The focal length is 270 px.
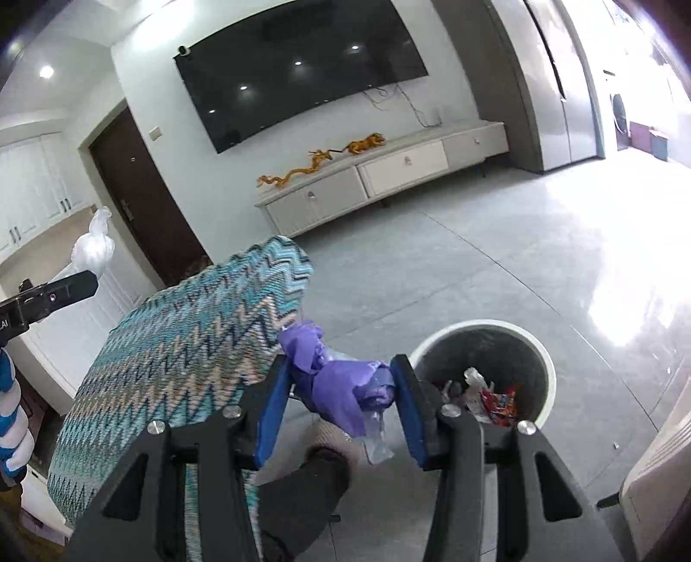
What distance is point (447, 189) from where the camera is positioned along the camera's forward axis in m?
1.632

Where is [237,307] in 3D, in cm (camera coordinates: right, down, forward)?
(-14.0, 2.1, 33.8)

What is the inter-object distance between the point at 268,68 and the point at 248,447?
189.8 centimetres

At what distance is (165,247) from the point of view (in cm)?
232.3

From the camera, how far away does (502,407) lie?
1.176 feet

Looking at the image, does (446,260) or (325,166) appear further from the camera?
(325,166)

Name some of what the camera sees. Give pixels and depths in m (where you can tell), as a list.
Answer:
- grey tiled floor (497, 260): 0.902 m
- round white-rimmed trash bin (484, 372)
- white TV cabinet (380, 182): 1.530 m
- crumpled purple wrapper (333, 381): 0.103 m

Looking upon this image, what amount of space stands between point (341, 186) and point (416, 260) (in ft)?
2.318

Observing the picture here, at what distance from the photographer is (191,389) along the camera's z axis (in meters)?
0.236

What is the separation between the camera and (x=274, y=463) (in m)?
0.605

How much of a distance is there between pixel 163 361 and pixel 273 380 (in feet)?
1.063

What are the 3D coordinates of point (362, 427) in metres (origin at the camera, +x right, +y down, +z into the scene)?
(0.008, 0.053, 0.093)

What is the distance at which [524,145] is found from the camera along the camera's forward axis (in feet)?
4.312

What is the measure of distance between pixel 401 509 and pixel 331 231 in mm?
1600

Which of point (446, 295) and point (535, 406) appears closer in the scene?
point (535, 406)

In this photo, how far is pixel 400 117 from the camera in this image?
1.556 meters

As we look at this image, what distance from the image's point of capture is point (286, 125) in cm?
146.7

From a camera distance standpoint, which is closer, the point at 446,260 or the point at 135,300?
the point at 446,260
